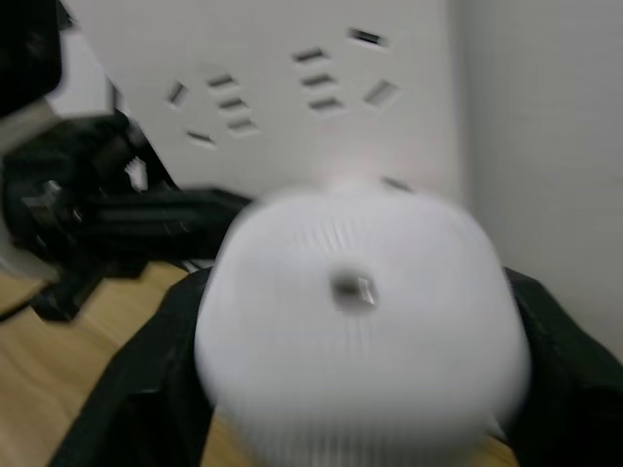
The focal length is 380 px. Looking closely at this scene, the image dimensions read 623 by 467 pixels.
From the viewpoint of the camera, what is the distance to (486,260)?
2.82 inches

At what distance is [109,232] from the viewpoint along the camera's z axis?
0.12 meters

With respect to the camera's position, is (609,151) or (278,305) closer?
(278,305)

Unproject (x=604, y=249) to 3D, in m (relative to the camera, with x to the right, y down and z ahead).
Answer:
(0.107, 0.007, 0.139)

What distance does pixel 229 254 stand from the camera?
7.4 cm

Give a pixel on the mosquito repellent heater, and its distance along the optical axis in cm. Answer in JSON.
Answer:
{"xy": [359, 310], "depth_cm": 6.5}

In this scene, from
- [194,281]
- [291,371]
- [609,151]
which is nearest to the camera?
[291,371]

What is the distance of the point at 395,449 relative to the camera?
0.06m

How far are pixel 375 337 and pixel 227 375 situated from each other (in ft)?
0.08

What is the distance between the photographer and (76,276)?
12.3cm

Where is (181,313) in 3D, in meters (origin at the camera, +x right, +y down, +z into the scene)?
(-0.025, 0.016, 0.071)

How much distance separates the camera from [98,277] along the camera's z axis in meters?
0.13

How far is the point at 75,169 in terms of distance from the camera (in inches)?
4.69

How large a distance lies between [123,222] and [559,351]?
11.8 centimetres

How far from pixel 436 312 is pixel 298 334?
0.077 ft

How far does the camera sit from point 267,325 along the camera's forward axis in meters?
0.06

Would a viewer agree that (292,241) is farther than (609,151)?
No
